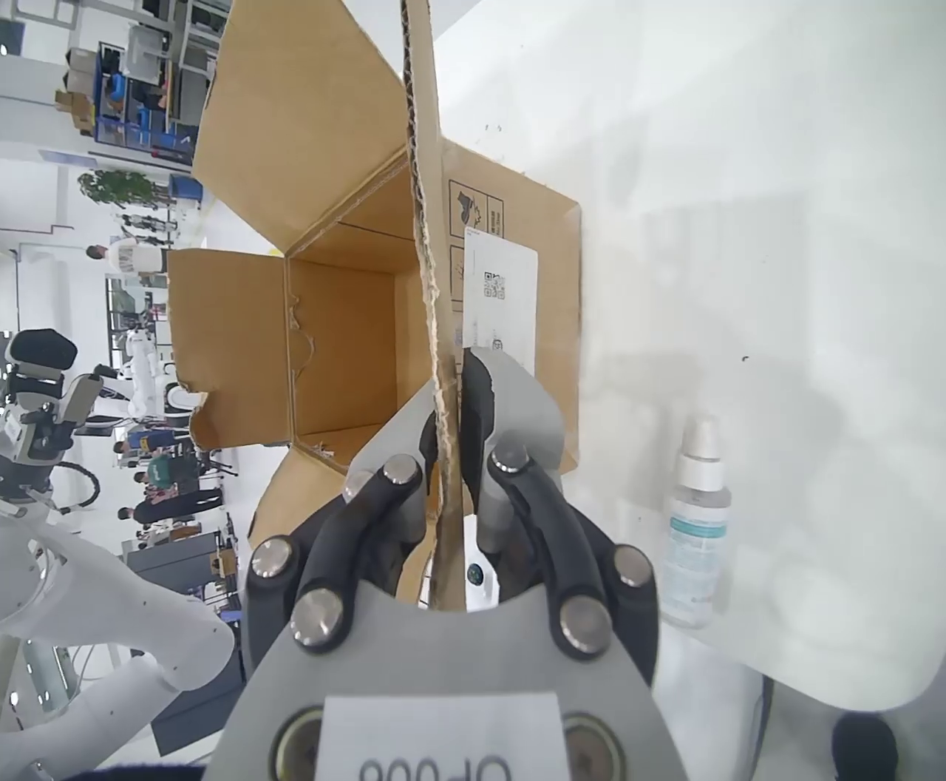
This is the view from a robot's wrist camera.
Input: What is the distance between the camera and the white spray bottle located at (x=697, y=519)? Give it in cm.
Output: Roughly 22.1 centimeters.
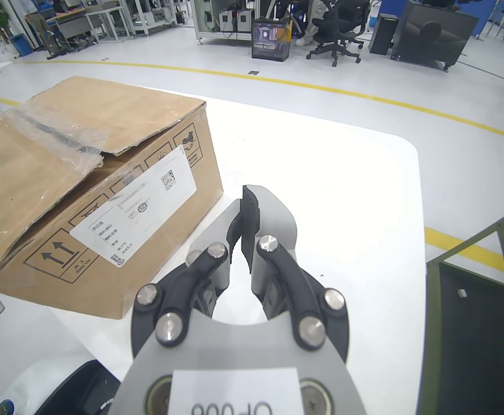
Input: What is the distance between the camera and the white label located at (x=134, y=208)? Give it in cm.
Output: Roughly 18.5 centimeters.
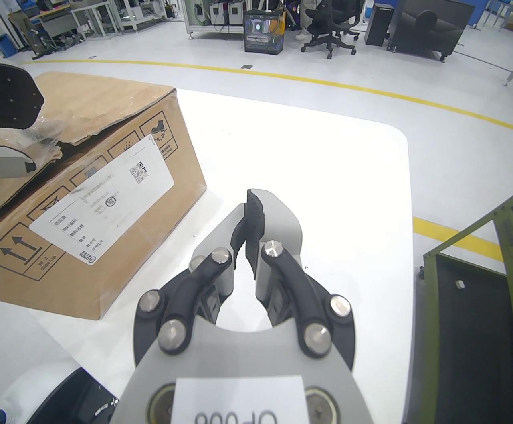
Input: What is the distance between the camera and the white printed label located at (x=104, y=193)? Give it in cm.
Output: Roughly 17.8 centimeters.
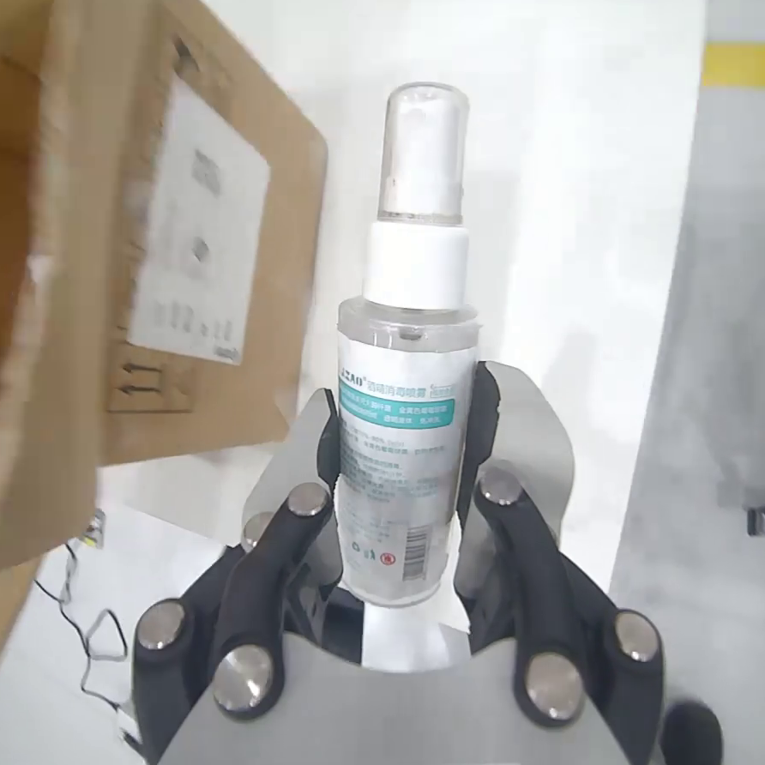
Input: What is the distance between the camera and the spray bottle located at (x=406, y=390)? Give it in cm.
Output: Roughly 10.3 centimeters.
